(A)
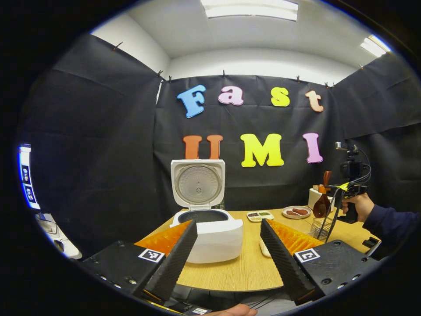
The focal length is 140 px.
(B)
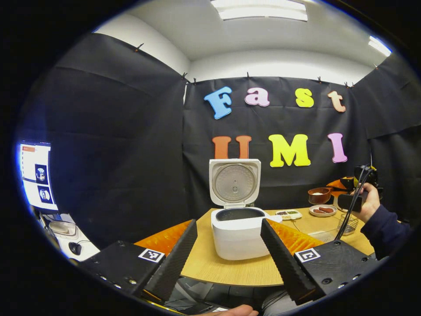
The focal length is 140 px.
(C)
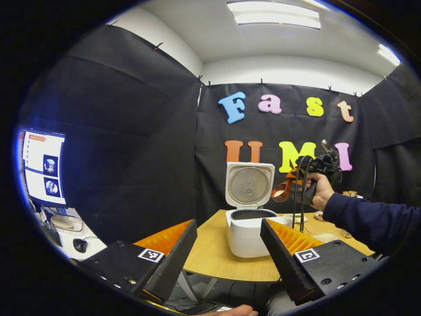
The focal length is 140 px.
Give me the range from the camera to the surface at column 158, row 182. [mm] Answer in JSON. {"answer_mm": 841}
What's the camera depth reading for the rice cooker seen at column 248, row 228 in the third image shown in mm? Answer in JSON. {"answer_mm": 326}
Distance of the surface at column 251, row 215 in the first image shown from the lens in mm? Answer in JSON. {"answer_mm": 735}
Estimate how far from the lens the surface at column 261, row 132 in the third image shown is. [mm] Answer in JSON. {"answer_mm": 1057}
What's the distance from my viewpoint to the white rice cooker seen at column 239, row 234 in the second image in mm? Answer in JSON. {"answer_mm": 310}
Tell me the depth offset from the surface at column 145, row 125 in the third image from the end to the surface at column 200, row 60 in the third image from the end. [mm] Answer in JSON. {"answer_mm": 451}
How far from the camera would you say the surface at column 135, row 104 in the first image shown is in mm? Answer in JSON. {"answer_mm": 844}
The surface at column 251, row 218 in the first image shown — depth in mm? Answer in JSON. {"answer_mm": 689}
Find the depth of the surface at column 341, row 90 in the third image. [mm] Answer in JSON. {"answer_mm": 816}
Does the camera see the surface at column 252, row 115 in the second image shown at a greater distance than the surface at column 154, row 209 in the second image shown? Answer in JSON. {"answer": true}
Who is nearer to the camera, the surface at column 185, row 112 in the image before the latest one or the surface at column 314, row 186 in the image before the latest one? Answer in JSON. {"answer": "surface at column 314, row 186 in the image before the latest one"}
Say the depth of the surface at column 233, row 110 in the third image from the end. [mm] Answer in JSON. {"answer_mm": 1041}
